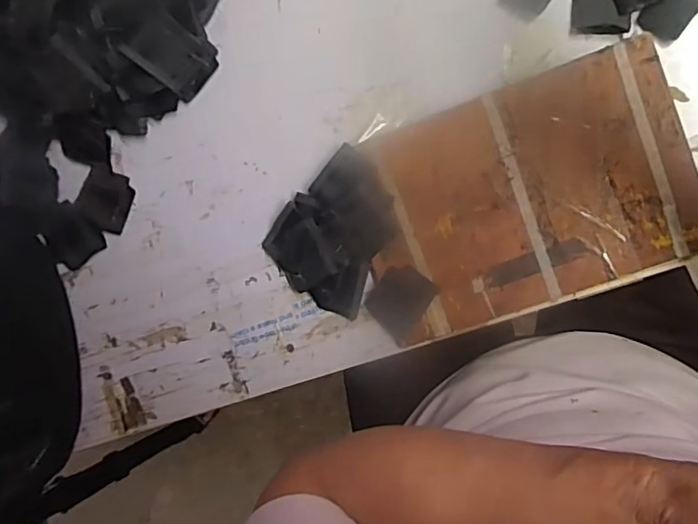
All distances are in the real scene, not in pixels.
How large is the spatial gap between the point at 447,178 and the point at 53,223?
0.372 metres

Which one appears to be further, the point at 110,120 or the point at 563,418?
the point at 110,120

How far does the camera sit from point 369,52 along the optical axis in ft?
1.609

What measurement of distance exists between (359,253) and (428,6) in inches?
8.65

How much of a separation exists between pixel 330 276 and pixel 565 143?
22.6 cm

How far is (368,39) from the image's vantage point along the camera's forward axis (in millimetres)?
489

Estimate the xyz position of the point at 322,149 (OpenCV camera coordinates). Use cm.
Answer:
(-2.1, -9.9, 50.1)

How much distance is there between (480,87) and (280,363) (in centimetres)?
30.4

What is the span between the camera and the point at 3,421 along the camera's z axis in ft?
1.819

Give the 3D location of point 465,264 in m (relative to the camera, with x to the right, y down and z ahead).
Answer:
(0.100, 0.002, 0.464)

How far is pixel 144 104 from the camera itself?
529mm

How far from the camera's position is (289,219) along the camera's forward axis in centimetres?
49.6

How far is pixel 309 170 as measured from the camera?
0.505 m

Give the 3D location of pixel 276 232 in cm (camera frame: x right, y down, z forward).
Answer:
(-6.2, -2.6, 51.0)

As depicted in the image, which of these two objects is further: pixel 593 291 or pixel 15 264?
pixel 15 264

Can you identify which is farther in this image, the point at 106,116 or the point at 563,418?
the point at 106,116

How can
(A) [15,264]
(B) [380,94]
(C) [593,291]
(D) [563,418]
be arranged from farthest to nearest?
(A) [15,264] > (B) [380,94] > (C) [593,291] > (D) [563,418]

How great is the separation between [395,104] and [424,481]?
0.317 m

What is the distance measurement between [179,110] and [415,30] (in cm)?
22.6

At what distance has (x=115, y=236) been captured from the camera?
55.7cm

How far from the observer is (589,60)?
0.427 m

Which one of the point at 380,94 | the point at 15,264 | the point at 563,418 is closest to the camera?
the point at 563,418

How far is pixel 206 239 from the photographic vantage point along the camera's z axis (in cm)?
53.6
